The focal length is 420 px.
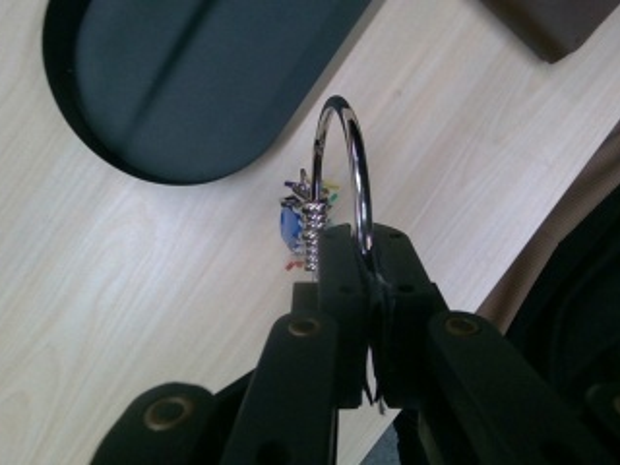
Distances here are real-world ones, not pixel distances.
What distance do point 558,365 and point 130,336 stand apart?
1.172 feet

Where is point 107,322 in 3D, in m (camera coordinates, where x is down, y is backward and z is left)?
(0.066, -0.309, 0.148)

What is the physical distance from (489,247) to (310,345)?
0.947 feet

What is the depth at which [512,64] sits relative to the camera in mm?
299

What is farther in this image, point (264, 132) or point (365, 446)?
point (365, 446)

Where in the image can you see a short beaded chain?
(312, 237)

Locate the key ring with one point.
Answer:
(347, 165)

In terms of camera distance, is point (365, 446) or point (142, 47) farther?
point (365, 446)

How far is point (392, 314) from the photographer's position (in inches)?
3.13

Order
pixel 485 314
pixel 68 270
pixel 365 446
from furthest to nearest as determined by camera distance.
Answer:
1. pixel 485 314
2. pixel 365 446
3. pixel 68 270

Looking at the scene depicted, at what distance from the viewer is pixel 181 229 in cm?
30.2

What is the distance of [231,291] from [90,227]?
0.11m

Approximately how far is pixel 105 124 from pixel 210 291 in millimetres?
135

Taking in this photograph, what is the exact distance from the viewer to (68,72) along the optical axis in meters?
0.28

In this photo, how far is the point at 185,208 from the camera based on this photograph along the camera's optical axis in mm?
299

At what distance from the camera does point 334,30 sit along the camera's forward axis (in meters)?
0.29

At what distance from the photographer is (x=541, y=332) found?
37.5 cm

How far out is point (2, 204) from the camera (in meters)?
0.29

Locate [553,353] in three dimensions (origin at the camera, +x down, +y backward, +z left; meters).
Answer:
(0.107, -0.364, -0.215)
